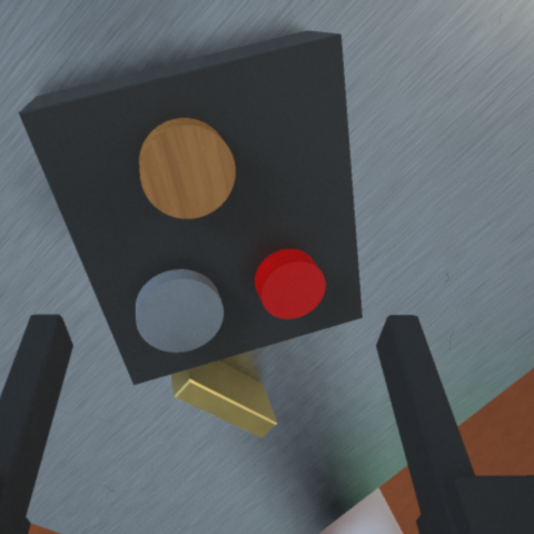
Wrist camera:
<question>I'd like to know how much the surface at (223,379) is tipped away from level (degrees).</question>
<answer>90°.</answer>
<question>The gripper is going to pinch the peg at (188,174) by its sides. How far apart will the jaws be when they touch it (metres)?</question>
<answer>0.031 meters.</answer>
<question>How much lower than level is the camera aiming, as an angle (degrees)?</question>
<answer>58°.</answer>
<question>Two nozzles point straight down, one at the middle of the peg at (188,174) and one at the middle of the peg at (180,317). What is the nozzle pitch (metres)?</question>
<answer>0.058 meters.</answer>
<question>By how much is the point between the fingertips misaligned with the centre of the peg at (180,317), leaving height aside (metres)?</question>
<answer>0.021 meters.</answer>
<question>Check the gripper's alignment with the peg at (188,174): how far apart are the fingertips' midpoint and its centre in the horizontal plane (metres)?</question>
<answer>0.040 meters.</answer>
